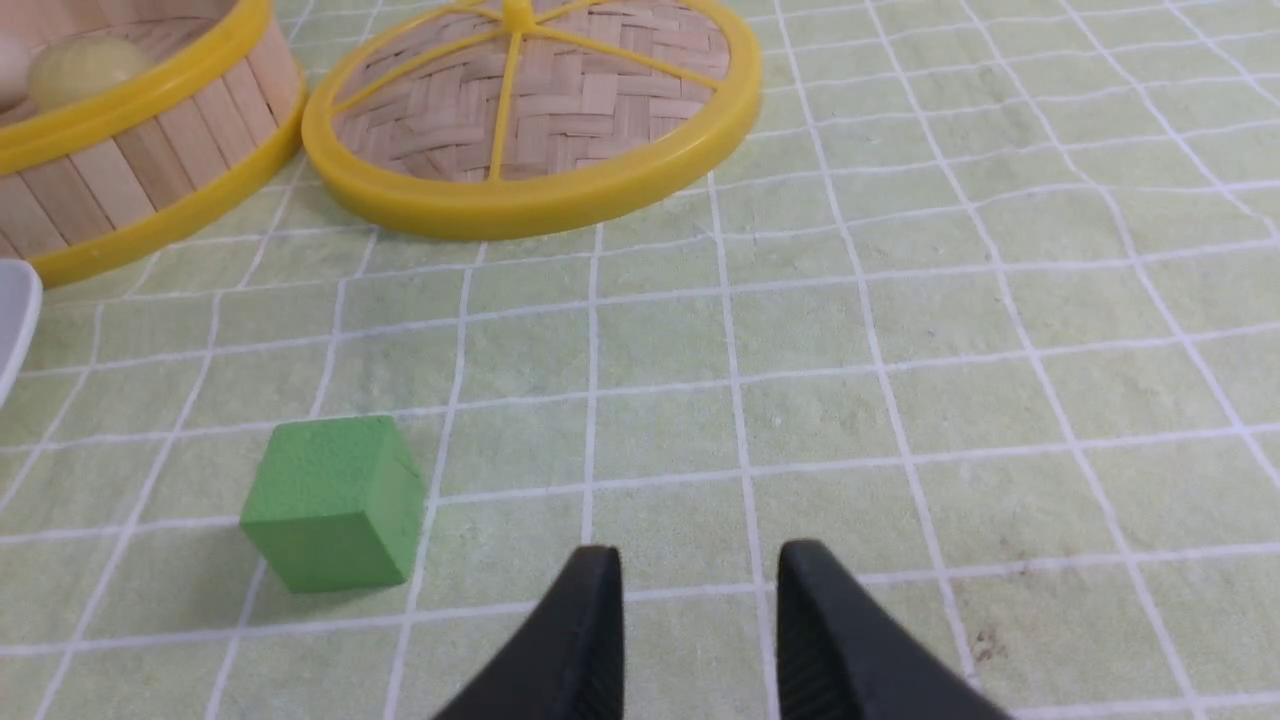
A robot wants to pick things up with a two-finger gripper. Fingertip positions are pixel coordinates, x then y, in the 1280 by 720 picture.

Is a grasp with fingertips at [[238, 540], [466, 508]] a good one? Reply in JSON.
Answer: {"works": true}

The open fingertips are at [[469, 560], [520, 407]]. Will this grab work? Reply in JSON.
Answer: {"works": false, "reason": "misses"}

